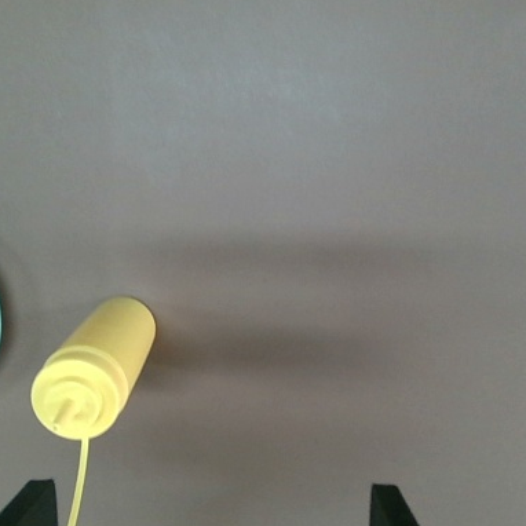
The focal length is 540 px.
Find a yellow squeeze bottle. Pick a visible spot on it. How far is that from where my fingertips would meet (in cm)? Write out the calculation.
Where the fingertips would meet: at (218, 495), depth ≈ 16.4 cm
Yellow squeeze bottle: at (80, 391), depth ≈ 36.2 cm
Forward = object depth − fingertip depth = 36.2 − 16.4 = 19.8 cm
Right of the fingertips ≈ -10.7 cm
Down from the fingertips ≈ 0.2 cm
Straight-line distance = √(forward² + right² + down²) = √(19.8² + (-10.7)² + 0.2²) = 22.5 cm
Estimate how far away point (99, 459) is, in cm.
56.9
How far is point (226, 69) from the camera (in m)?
0.464
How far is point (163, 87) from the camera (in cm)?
46.9
